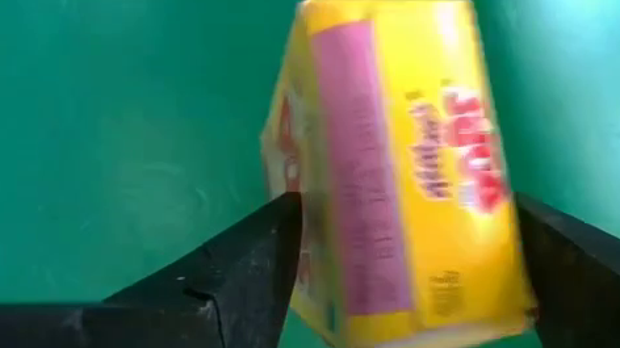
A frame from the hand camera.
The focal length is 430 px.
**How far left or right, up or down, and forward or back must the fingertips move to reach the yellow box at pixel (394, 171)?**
0.6 cm left, 2.1 cm up and 2.1 cm back

